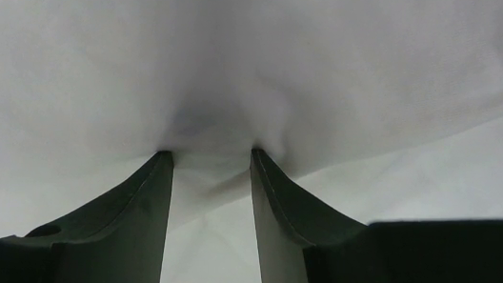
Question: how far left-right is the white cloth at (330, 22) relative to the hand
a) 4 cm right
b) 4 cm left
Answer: a

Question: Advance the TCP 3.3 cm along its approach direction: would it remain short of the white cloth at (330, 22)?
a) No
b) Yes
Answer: a

